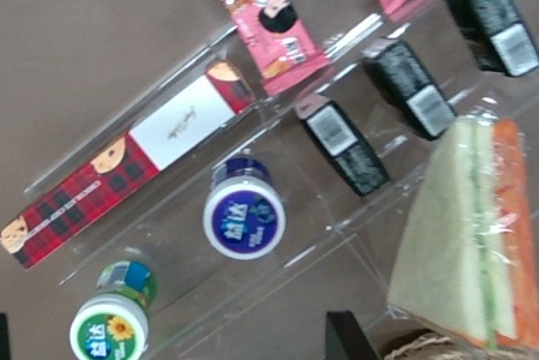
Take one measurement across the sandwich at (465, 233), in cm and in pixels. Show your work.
Physical span ≈ 7.6 cm
Edges: (404, 233), (531, 233)
Span in the image = 531 - 404 = 127 px
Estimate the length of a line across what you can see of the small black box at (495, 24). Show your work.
Physical span ≈ 3.9 cm
Edges: (466, 39), (519, 13)
Span in the image = √((519 - 466)² + (39 - 13)²) = 59 px
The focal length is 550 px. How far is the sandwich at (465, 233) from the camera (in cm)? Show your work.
Depth = focal length · physical span / span in the image = 550 · 7.6 / 127 = 32.9 cm
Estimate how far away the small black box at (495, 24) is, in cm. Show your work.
Depth = focal length · physical span / span in the image = 550 · 3.9 / 59 = 36.4 cm
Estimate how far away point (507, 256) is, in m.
0.307
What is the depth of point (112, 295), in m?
0.403
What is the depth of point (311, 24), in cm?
50.6
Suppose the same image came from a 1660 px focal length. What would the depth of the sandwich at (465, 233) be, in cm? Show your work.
Depth = focal length · physical span / span in the image = 1660 · 7.6 / 127 = 99.3 cm
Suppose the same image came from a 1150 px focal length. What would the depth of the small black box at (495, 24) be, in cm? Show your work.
Depth = focal length · physical span / span in the image = 1150 · 3.9 / 59 = 76.0 cm
